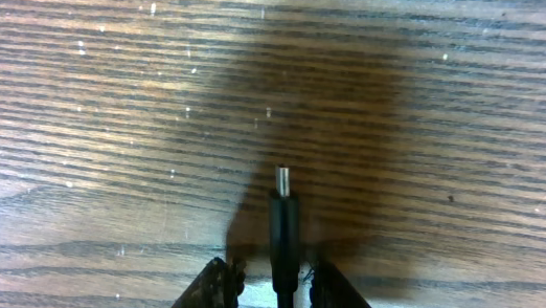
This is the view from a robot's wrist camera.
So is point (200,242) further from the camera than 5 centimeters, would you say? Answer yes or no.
yes
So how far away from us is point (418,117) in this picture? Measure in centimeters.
8.0 centimeters
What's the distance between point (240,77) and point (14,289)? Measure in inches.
4.7 inches
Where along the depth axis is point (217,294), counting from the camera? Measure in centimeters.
7.4 centimeters
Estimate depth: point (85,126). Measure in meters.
0.101 meters
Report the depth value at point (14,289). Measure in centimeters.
12.7 centimeters
